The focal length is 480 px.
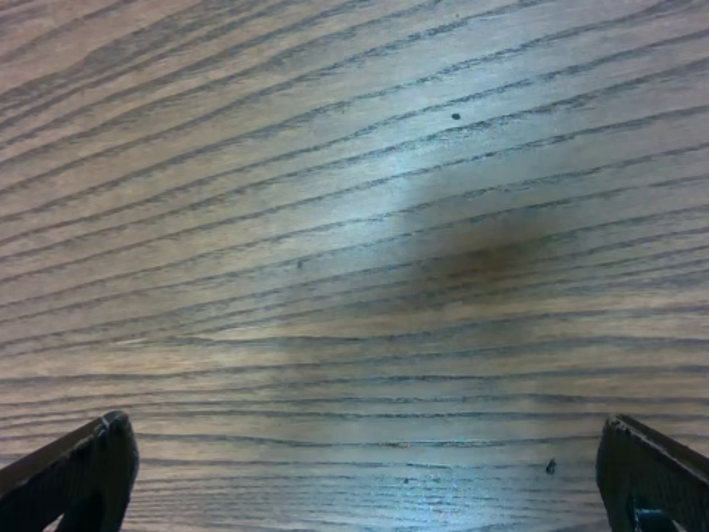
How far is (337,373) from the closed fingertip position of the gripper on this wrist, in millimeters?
62

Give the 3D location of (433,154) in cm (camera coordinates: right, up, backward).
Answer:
(2.4, 3.3, -14.2)

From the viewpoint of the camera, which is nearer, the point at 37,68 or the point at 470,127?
the point at 470,127

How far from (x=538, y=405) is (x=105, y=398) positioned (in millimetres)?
150

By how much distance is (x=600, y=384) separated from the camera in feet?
0.46

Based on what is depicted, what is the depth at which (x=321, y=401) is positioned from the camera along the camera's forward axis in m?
0.16

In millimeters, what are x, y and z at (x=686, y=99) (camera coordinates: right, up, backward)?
(90, 45, -126)

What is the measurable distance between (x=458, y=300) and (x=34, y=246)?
15.1cm

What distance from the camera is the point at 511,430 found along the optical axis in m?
0.15

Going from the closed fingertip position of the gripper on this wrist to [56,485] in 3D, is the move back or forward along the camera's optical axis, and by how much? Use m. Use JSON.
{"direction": "back", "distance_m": 0.022}

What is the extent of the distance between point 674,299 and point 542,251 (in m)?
0.04

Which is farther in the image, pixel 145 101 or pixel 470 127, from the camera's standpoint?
pixel 145 101

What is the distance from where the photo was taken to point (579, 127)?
13.3 centimetres

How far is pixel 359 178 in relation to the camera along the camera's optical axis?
148mm

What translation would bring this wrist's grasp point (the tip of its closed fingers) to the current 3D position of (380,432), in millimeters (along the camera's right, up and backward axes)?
(7, -20, -61)

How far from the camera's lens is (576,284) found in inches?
5.44

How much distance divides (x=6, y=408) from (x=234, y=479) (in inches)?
3.75

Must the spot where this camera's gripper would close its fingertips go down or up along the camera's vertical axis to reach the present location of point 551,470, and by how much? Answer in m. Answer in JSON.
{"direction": "down", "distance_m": 0.029}

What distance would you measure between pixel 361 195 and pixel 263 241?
1.39 inches

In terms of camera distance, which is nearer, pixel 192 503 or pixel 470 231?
pixel 470 231

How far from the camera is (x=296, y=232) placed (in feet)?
0.50

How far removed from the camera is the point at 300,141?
0.492 feet

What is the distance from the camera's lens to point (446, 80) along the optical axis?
0.14 m

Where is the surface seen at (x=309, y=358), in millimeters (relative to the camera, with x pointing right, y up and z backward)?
(-15, -30, -158)

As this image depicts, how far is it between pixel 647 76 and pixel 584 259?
0.172 feet
